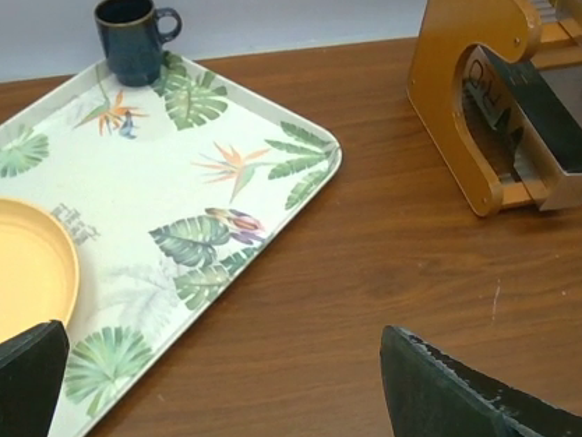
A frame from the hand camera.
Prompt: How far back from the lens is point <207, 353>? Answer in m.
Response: about 0.417 m

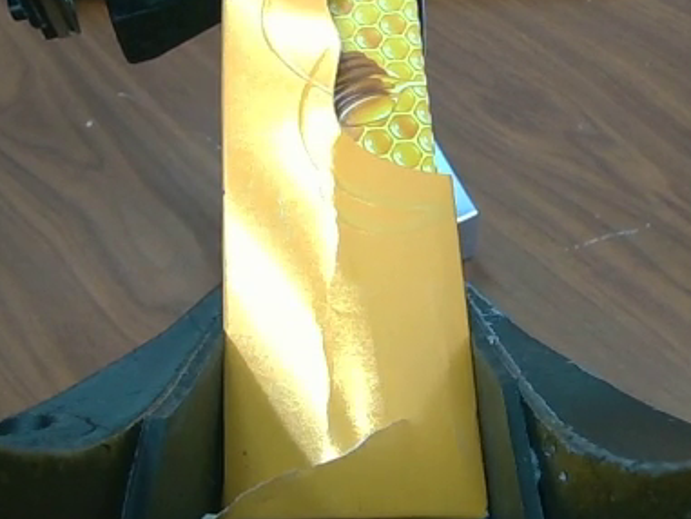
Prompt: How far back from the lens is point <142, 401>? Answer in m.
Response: about 0.084 m

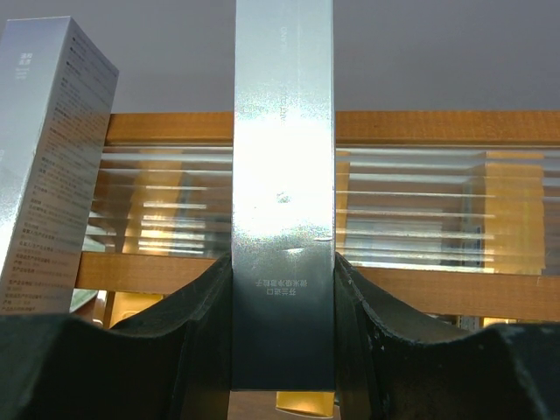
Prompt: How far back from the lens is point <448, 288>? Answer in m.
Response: about 0.157 m

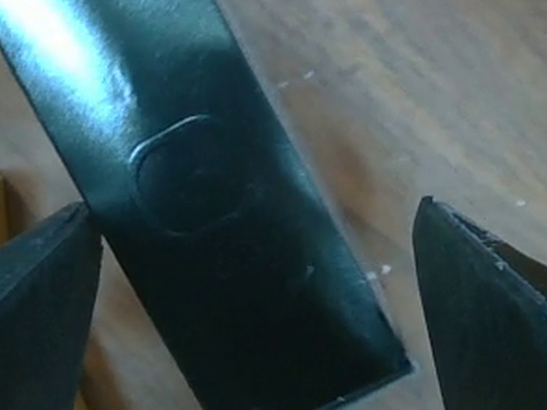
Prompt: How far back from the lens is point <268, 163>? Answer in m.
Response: about 0.135 m

